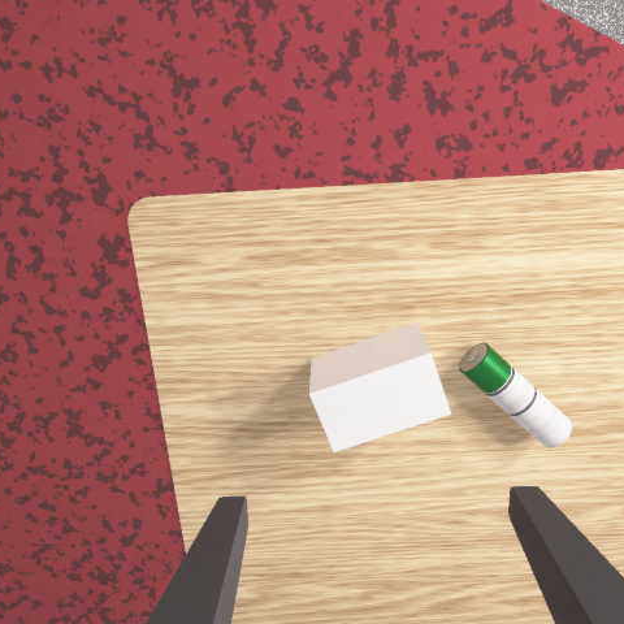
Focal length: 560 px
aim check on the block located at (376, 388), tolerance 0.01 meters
No

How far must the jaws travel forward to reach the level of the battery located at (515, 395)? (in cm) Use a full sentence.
Along the gripper's pointing direction, the battery located at (515, 395) lies ahead of the fingertips by 15.4 centimeters.

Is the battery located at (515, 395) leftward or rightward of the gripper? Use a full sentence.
From the hand's current position, the battery located at (515, 395) is to the right.

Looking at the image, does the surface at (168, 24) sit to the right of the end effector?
No

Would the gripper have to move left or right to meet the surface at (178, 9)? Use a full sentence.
The side of the gripper that the surface at (178, 9) is on is the left.

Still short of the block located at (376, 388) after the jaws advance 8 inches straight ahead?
No

